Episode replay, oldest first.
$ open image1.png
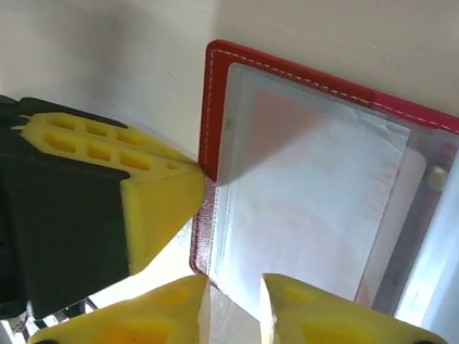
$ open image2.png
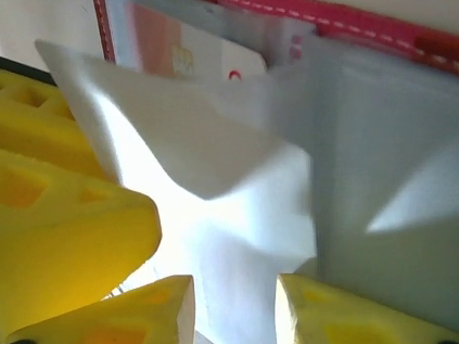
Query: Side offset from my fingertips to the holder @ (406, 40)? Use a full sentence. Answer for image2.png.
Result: Laterally, the holder @ (406, 40) lies away from the gripper tips by 23 mm to the right.
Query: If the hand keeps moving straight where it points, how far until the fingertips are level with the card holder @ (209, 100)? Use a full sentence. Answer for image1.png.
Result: Along where the gripper points, the separation between its tips and the card holder @ (209, 100) is 74 mm.
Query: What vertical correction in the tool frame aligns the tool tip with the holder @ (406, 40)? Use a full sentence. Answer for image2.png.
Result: The up/down offset of the holder @ (406, 40) from the tool axis, in the gripper frame, is 58 mm up.
